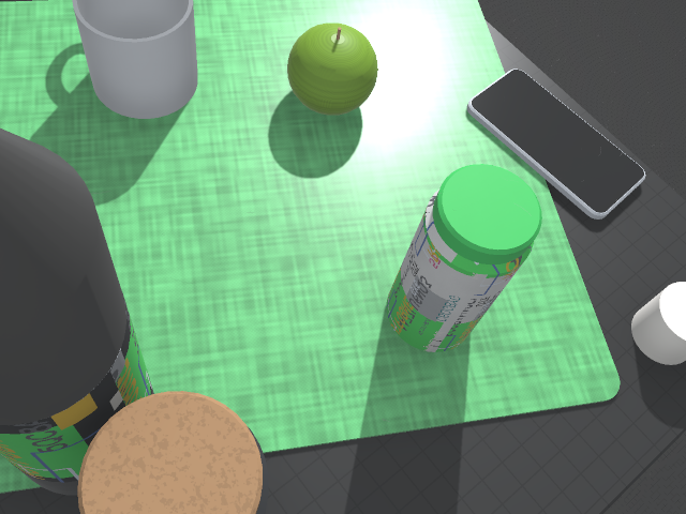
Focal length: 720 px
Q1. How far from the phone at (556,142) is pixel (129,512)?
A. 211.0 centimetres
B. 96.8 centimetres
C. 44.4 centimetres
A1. C. 44.4 centimetres

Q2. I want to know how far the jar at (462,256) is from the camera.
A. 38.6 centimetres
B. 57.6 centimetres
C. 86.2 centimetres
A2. A. 38.6 centimetres

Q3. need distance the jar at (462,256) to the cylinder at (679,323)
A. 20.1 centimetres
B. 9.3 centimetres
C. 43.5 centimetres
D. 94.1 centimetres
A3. A. 20.1 centimetres

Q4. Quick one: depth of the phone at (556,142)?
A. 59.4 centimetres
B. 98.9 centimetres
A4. A. 59.4 centimetres

